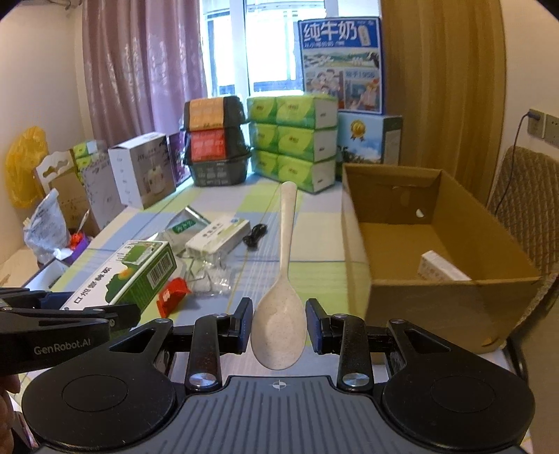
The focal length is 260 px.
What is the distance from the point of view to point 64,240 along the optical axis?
97.4 cm

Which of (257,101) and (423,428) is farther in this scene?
(257,101)

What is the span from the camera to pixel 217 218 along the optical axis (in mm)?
598

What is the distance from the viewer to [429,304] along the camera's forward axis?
207 millimetres

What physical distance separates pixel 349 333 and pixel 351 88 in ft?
2.271

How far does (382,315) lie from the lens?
22.3 centimetres

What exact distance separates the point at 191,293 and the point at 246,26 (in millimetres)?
1801

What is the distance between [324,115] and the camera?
57.7 centimetres

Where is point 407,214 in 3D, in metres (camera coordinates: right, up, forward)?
(0.276, 0.058, 0.508)

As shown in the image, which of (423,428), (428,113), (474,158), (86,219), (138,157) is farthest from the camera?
(86,219)

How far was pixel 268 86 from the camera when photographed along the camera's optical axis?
1.626 metres

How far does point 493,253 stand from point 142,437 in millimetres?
410

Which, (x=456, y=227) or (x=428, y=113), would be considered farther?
(x=428, y=113)

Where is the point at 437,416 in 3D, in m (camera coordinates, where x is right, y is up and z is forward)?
(0.034, -0.037, 0.039)

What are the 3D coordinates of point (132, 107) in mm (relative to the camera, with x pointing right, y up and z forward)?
(-988, 923, 1422)

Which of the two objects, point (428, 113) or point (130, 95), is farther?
point (130, 95)

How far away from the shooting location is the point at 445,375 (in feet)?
0.169

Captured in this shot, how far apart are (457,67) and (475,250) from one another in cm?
67.7

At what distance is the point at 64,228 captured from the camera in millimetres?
983

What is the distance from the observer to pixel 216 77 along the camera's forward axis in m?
1.539

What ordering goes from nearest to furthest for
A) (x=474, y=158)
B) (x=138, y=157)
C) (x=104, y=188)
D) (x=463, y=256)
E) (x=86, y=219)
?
(x=463, y=256), (x=138, y=157), (x=474, y=158), (x=86, y=219), (x=104, y=188)

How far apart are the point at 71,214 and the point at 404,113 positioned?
1.535 metres

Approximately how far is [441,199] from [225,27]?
179.9 centimetres
